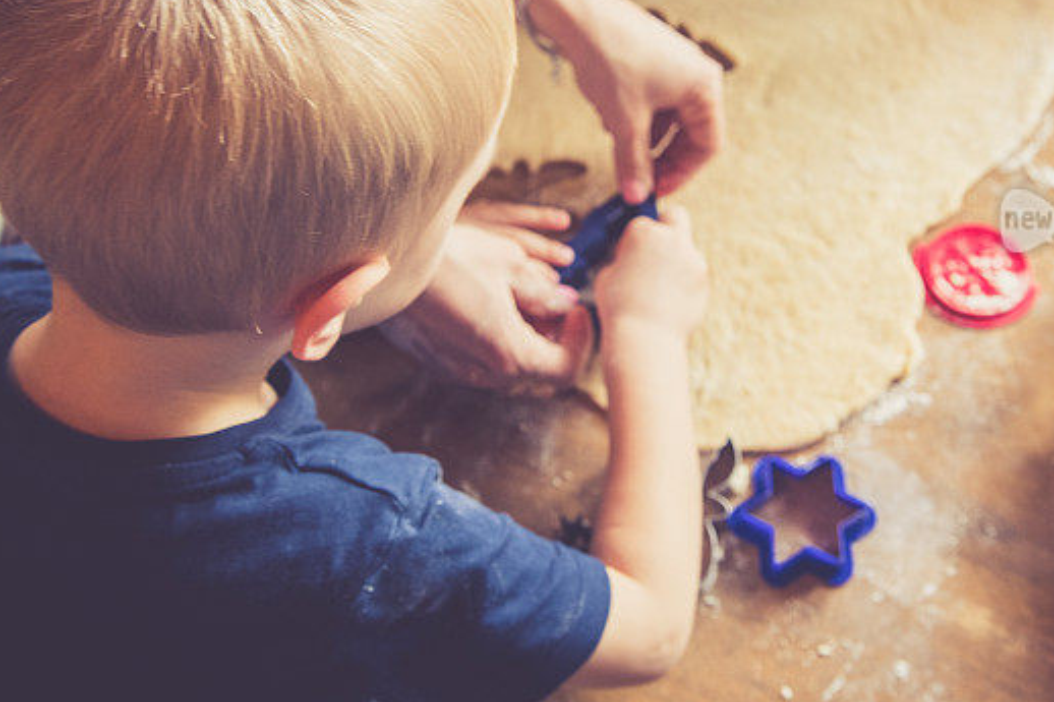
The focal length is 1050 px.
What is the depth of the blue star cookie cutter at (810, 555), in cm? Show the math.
Opposite edges: (725, 521), (876, 520)
Physical size across the view ~ 9.8 cm
Size in the image = sqrt((876 - 725)**2 + (521 - 520)**2) = 151 px
Depth = focal length * physical size / size in the image = 1050 * 9.8 / 151 = 68.1 cm
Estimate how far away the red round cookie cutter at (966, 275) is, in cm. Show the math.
Opposite edges: (918, 273), (1032, 274)
Physical size across the view ~ 8.6 cm
Size in the image = sqrt((1032 - 918)**2 + (274 - 273)**2) = 114 px
Depth = focal length * physical size / size in the image = 1050 * 8.6 / 114 = 79.2 cm
